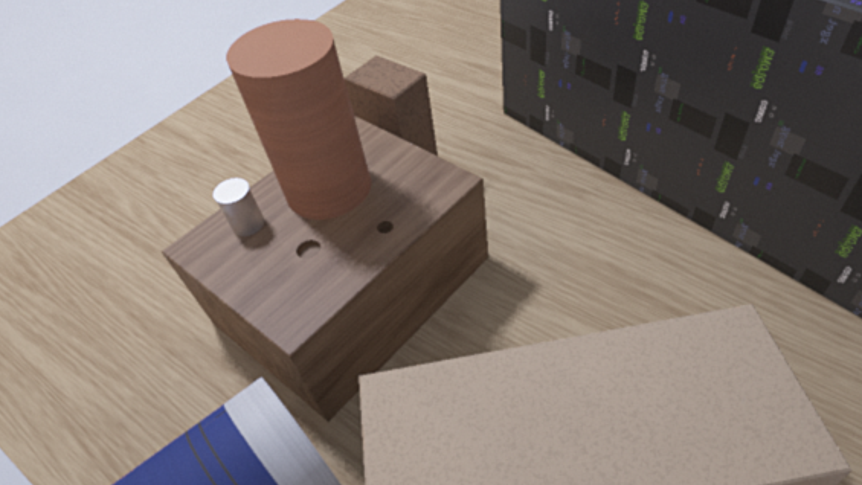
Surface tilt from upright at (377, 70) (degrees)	90
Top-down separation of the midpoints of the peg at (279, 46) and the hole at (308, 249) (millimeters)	35
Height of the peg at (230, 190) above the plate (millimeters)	20
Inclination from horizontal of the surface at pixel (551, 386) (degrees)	0
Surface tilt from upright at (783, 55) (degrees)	0
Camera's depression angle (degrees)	48
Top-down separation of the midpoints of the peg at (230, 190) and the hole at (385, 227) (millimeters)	59
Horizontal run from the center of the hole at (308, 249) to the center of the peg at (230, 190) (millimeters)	32
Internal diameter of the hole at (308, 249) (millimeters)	10
